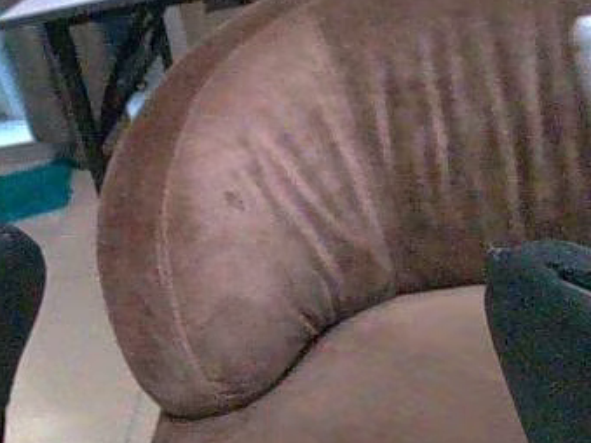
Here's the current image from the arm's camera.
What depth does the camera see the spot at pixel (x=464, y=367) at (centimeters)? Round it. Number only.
71

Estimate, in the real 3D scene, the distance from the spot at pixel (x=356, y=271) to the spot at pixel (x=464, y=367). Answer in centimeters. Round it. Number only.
16

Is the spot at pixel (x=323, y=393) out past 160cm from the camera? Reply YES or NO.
NO

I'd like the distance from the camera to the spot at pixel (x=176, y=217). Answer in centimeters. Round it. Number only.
66

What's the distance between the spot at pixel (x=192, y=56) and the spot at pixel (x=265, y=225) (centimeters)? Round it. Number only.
21

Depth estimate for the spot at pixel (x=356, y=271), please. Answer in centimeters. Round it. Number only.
80

